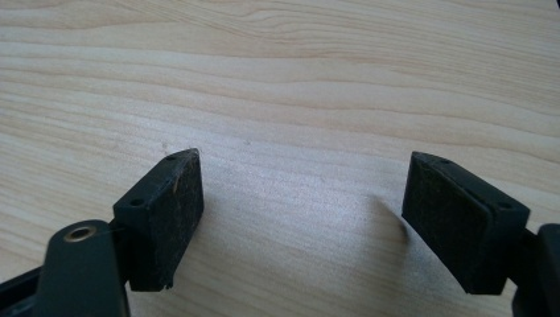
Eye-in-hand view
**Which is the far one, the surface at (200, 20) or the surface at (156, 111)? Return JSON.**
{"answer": "surface at (200, 20)"}

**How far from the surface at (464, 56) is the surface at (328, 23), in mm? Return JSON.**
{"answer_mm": 78}

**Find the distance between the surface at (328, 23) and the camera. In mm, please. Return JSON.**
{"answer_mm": 163}

